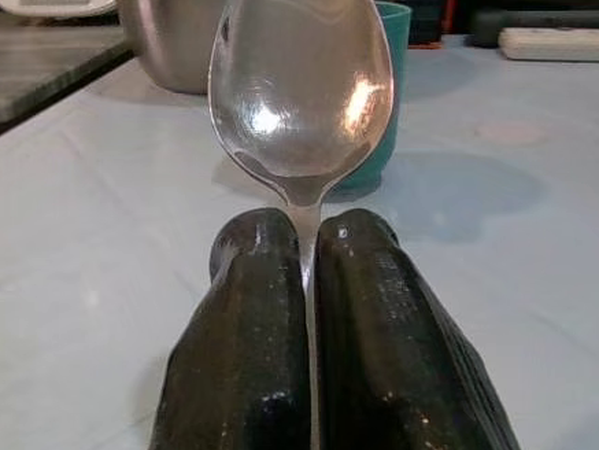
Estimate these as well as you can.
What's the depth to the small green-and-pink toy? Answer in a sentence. I'd need a view that shows the small green-and-pink toy, and this one doesn't.
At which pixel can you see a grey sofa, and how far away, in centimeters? I can't spot any grey sofa.
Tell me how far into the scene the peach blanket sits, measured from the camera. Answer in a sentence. I can't see the peach blanket here.
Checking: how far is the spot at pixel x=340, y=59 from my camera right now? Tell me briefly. 12.3 cm from the camera.
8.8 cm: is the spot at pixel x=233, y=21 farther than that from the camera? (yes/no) yes
